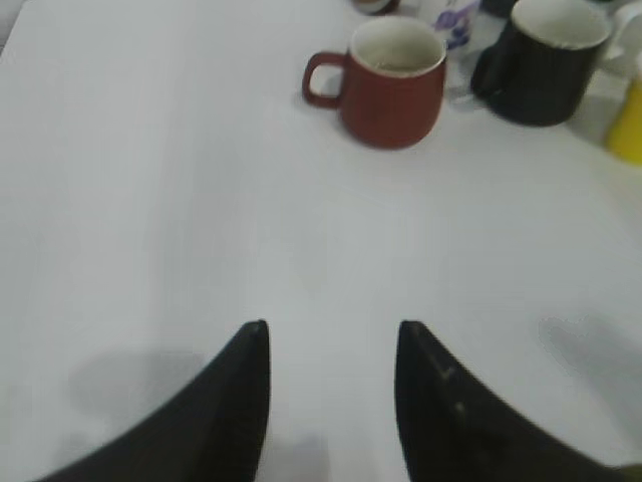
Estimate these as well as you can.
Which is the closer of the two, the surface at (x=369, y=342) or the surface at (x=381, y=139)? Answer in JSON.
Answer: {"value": "surface at (x=369, y=342)"}
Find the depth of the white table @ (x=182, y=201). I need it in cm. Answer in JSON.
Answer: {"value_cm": 40}
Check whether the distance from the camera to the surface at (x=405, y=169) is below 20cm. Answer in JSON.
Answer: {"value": false}
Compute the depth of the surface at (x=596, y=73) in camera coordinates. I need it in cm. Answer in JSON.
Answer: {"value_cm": 51}
